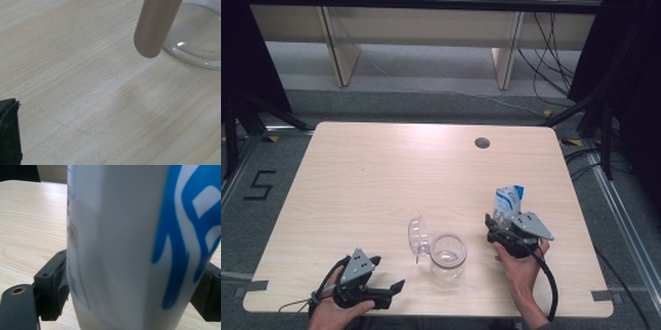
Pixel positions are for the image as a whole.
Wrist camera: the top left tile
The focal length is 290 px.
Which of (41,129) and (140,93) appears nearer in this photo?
(41,129)

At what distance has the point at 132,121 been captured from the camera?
0.154m

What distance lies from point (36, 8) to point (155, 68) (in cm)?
9.5

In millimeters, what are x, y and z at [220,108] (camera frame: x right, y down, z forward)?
(64, 15, 168)

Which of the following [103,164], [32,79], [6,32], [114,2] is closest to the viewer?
[103,164]

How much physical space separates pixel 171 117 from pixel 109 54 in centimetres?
5.6

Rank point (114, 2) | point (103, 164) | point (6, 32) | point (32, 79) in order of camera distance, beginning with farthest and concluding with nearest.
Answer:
point (114, 2), point (6, 32), point (32, 79), point (103, 164)

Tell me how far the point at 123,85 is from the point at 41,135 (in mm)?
56

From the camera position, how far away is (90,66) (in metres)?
0.175

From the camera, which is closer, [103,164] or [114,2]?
[103,164]

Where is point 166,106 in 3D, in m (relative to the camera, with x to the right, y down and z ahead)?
(0.032, 0.014, 0.164)

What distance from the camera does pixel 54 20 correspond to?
19.8 cm

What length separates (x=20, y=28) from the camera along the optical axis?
188 millimetres

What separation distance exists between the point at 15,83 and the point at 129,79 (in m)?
0.066

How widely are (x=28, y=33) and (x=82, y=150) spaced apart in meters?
0.090

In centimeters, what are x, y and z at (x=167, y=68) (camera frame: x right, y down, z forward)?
(3.6, -0.9, 18.3)

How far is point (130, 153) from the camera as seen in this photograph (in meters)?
0.142

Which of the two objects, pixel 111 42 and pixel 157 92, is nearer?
pixel 157 92

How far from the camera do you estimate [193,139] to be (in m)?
0.152

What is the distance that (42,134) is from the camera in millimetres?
142

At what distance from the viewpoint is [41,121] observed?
14.7 centimetres

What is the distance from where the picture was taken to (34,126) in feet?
0.473

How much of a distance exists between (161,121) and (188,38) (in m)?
0.054
